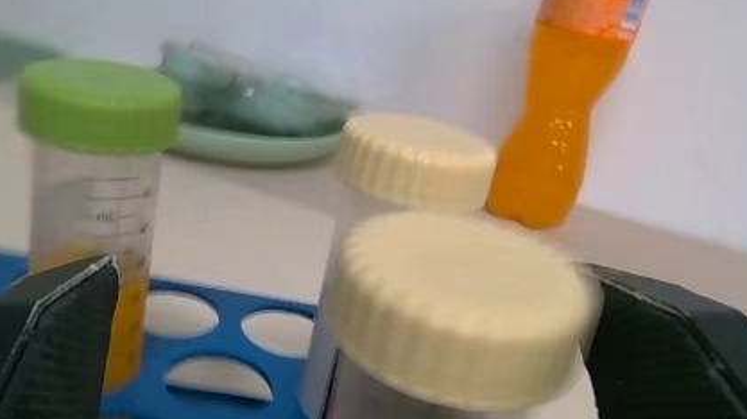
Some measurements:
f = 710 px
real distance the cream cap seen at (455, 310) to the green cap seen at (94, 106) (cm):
9
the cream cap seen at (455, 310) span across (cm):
3
